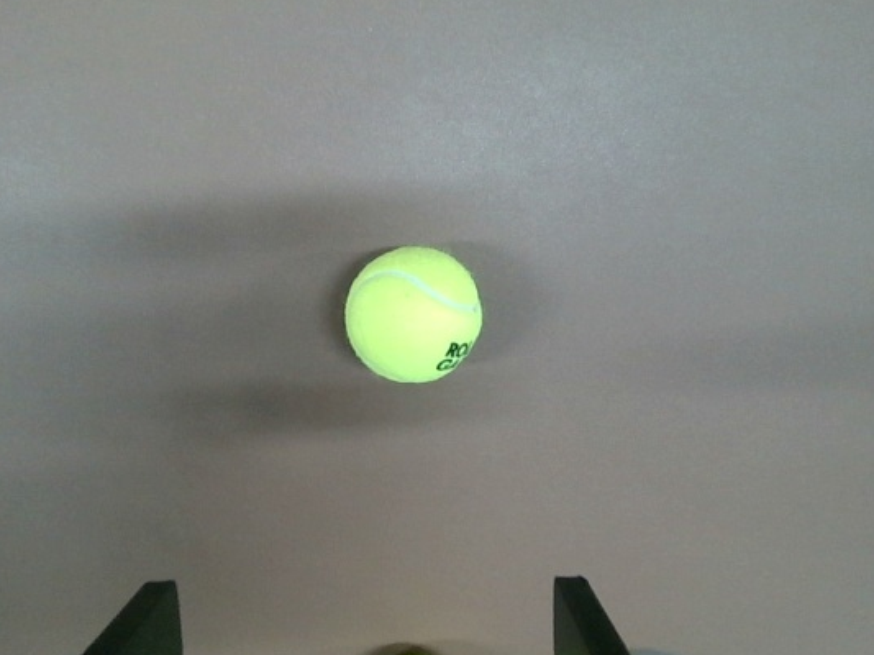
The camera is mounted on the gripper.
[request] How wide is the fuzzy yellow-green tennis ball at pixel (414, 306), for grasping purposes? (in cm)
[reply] 6.6
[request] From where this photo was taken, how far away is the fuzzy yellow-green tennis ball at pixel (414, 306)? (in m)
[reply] 0.297
